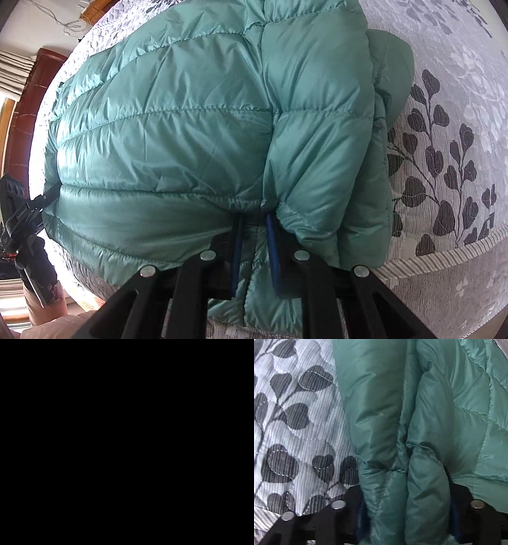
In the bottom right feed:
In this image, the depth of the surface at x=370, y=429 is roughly 93 millimetres.
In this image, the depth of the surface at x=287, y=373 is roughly 110 millimetres.
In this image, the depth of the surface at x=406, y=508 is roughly 89 millimetres.
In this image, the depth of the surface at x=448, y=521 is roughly 84 millimetres.
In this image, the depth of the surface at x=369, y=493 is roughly 90 millimetres.
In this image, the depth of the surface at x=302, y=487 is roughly 106 millimetres.
